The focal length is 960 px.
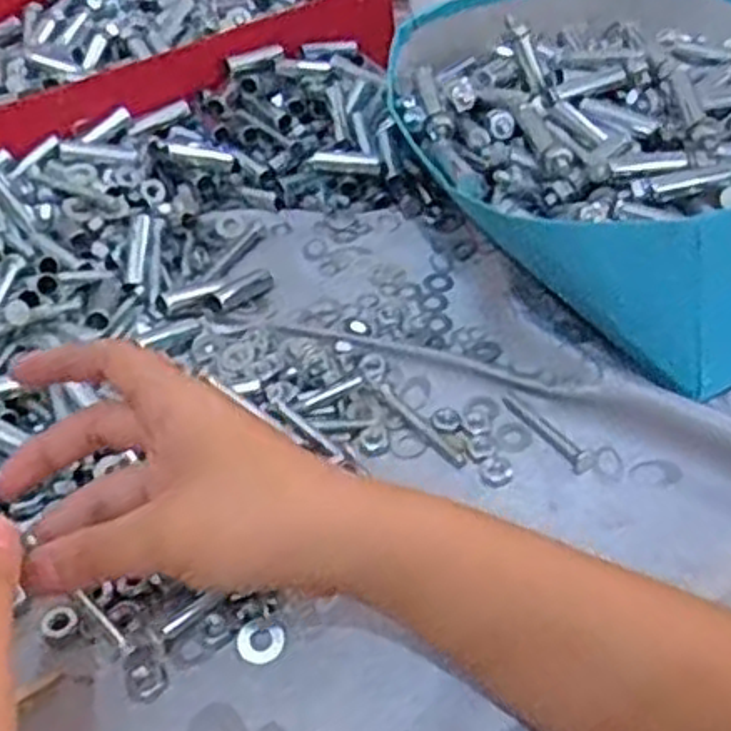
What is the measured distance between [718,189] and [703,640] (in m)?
0.219

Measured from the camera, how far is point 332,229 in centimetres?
56.6

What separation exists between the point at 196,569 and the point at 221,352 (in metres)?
0.174

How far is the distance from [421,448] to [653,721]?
0.168m

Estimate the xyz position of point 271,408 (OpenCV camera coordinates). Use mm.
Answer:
(-41, 19, 440)

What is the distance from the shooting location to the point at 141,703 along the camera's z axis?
36.4 centimetres

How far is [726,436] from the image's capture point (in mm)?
410

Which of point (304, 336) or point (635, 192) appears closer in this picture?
point (635, 192)

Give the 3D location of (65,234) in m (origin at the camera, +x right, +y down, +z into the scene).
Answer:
(-0.155, -0.069, 0.529)

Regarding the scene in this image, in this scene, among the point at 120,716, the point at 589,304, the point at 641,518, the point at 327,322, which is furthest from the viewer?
the point at 327,322

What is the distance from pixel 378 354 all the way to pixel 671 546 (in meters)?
0.169

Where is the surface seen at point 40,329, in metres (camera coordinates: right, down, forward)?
(-0.152, -0.018, 0.480)

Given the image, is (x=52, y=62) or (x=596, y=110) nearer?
(x=596, y=110)

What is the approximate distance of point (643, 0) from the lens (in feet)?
2.045

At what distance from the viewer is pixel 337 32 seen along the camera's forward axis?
620 millimetres

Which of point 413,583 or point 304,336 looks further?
point 304,336

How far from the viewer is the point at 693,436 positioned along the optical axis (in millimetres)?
417

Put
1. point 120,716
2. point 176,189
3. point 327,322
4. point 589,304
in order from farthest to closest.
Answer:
point 176,189 > point 327,322 > point 589,304 > point 120,716

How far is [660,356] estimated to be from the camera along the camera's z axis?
17.25 inches

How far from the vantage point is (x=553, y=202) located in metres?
0.446

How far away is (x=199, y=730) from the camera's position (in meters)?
0.355

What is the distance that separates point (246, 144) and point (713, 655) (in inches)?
15.86

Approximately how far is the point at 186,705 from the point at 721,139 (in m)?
0.344
